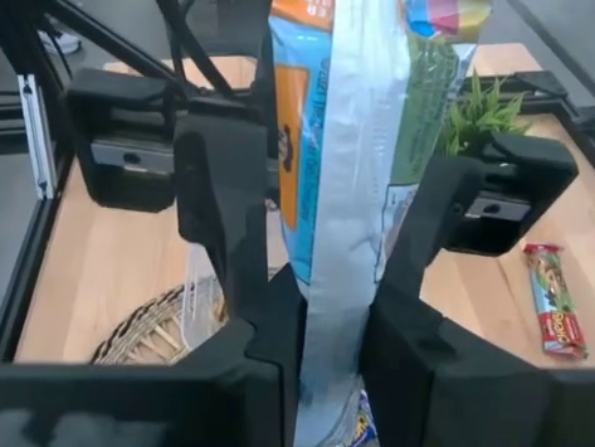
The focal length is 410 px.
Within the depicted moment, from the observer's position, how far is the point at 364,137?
2.84 inches

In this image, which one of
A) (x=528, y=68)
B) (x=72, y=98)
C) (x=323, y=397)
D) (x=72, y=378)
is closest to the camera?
(x=72, y=378)

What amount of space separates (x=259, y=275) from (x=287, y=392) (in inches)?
1.53

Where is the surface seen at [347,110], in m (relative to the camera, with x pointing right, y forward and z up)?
(0.008, 0.070, 0.019)

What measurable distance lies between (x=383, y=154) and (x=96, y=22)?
505 mm

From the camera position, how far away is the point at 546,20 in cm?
252.1

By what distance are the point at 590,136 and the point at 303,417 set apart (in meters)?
0.661

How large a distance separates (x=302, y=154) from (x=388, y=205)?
0.019m

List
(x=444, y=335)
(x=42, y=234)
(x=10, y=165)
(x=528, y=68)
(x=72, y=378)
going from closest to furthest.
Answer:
(x=72, y=378), (x=444, y=335), (x=42, y=234), (x=528, y=68), (x=10, y=165)

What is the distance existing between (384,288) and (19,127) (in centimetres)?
64.0

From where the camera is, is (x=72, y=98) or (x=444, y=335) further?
(x=72, y=98)

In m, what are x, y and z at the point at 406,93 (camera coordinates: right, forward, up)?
(0.019, 0.070, 0.022)

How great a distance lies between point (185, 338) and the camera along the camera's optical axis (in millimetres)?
403

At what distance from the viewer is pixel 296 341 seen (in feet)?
0.261

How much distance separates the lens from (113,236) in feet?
1.580

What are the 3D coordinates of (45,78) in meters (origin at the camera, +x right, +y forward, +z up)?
(-0.314, 0.499, 0.181)

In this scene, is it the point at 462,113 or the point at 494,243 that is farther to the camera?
the point at 462,113

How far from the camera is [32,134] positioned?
50.1cm

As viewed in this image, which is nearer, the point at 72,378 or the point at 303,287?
the point at 72,378

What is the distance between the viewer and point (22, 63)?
47.6 cm

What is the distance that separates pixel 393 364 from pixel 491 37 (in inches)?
110.53

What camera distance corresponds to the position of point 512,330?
1.400ft

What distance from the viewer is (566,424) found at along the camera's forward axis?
3.7 centimetres
